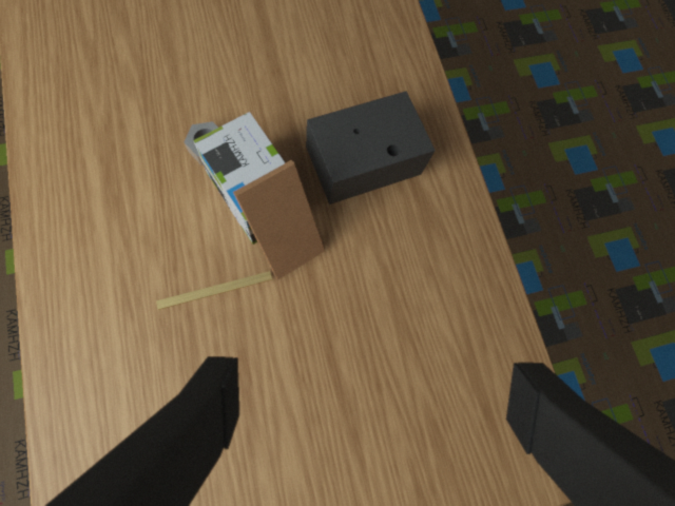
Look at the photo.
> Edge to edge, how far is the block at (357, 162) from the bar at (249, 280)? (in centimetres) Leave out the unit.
9.8
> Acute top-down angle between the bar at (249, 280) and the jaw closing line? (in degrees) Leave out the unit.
17
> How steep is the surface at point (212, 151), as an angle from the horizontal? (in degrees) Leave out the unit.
0
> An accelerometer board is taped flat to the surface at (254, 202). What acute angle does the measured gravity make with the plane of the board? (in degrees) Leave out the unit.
30
